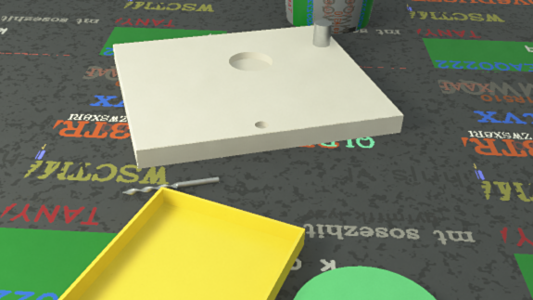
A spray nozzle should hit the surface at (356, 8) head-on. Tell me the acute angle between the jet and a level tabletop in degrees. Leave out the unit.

5

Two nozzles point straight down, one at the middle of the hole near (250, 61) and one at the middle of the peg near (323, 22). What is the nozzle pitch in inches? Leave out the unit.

3.1

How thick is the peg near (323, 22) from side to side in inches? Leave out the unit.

0.6

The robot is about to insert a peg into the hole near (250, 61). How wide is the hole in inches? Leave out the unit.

1.6

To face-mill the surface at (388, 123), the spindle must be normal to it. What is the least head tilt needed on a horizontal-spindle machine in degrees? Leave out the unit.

0

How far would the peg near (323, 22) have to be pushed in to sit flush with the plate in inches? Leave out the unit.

0.8

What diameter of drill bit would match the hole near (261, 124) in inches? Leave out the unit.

0.4

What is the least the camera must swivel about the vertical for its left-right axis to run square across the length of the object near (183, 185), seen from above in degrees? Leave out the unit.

73

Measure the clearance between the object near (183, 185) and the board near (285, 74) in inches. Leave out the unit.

1.1

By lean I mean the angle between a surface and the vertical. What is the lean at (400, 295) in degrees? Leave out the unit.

90

